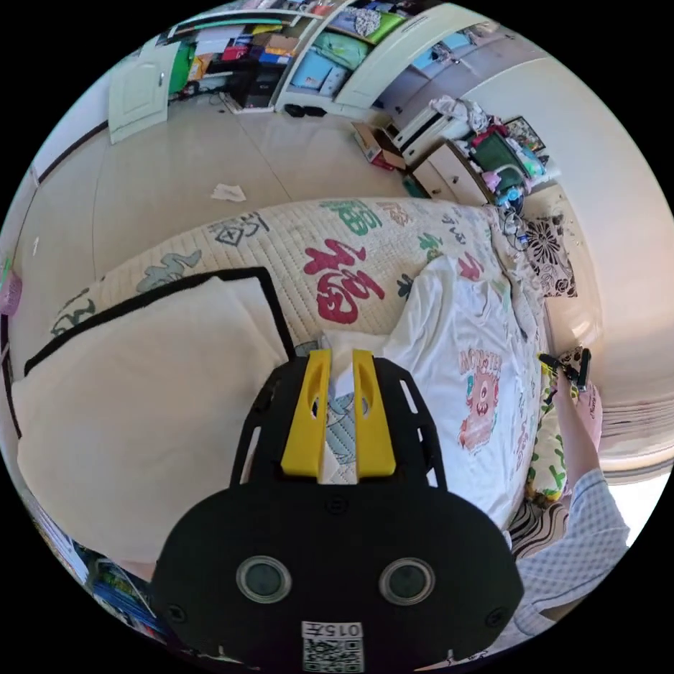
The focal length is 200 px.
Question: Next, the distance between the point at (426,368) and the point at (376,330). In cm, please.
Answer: About 11.0 cm apart.

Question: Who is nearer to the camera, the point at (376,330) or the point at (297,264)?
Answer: The point at (297,264), by the look of it.

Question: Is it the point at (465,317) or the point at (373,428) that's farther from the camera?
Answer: The point at (465,317) is further.

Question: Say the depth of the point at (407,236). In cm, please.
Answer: Its depth is about 36.5 cm.

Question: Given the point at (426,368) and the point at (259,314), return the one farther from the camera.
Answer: I think the point at (426,368).

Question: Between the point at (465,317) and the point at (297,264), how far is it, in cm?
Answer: It's about 37.4 cm.

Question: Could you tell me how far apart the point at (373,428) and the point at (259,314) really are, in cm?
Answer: Around 11.9 cm, point to point.

